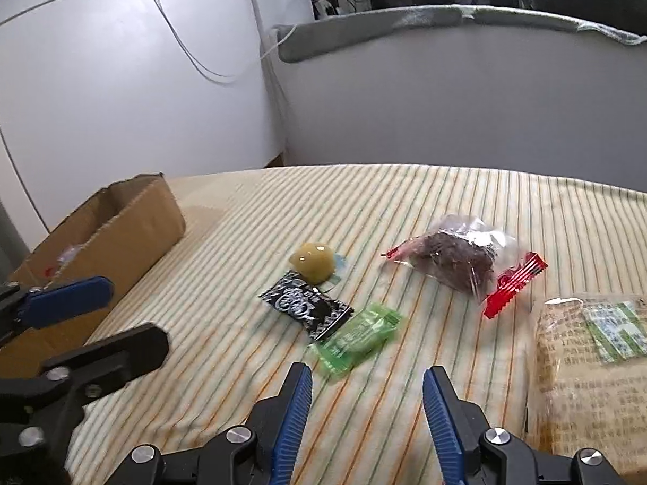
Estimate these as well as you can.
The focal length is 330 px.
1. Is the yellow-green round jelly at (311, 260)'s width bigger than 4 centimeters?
No
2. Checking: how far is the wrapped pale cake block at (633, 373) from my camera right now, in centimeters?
About 9.1 centimeters
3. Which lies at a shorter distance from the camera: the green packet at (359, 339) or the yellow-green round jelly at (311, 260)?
The green packet
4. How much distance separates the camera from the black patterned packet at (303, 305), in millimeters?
About 176 millimeters
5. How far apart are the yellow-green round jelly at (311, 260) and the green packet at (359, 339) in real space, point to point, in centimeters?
About 6.1 centimeters
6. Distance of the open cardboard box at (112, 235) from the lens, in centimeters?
About 20.0 centimeters
